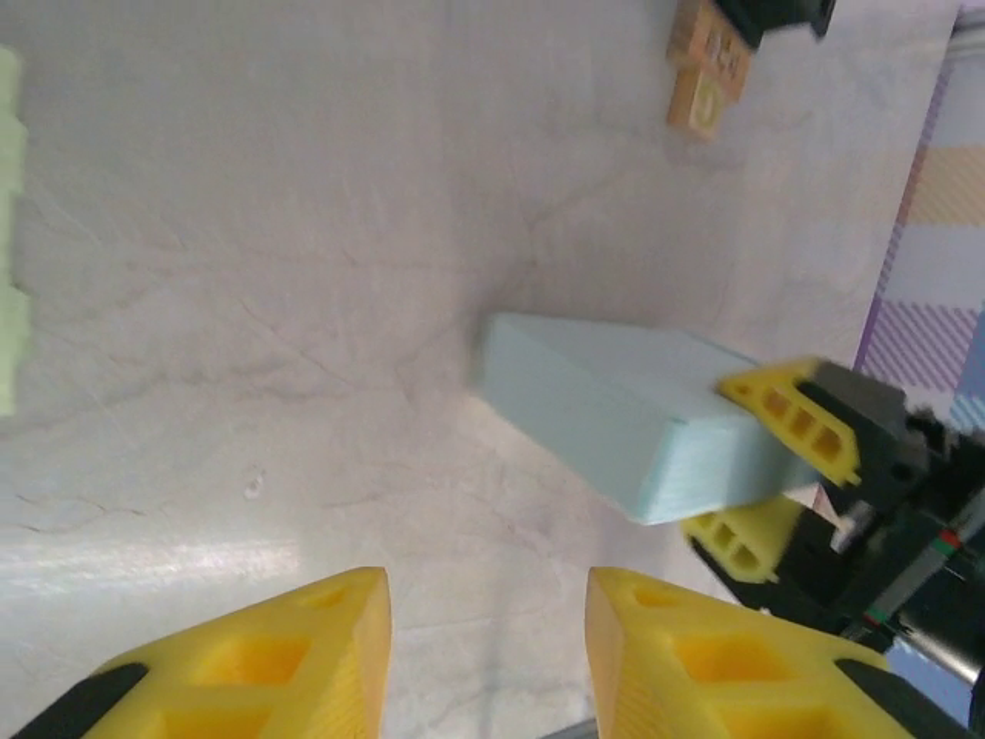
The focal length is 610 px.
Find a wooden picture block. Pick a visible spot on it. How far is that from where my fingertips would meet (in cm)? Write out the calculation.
Where the fingertips would meet: pixel (488, 600), depth ≈ 9.3 cm
Wooden picture block: pixel (699, 100), depth ≈ 33.0 cm
Forward = object depth - fingertip depth = 33.0 - 9.3 = 23.7 cm
Right of the fingertips ≈ 11.8 cm
Down from the fingertips ≈ -18.4 cm
Distance = √(forward² + right² + down²) = √(23.7² + 11.8² + (-18.4)²) = 32.2 cm
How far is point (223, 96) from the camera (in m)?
0.191
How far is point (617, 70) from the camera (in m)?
0.303
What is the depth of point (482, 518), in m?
0.308
